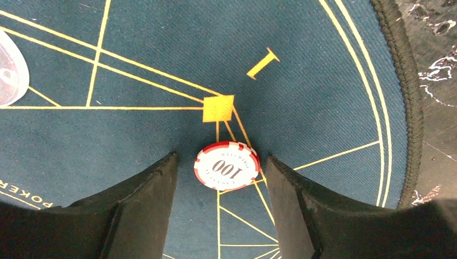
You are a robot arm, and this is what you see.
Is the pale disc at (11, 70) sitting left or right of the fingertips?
Left.
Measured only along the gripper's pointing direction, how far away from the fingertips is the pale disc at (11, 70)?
1.1 cm.
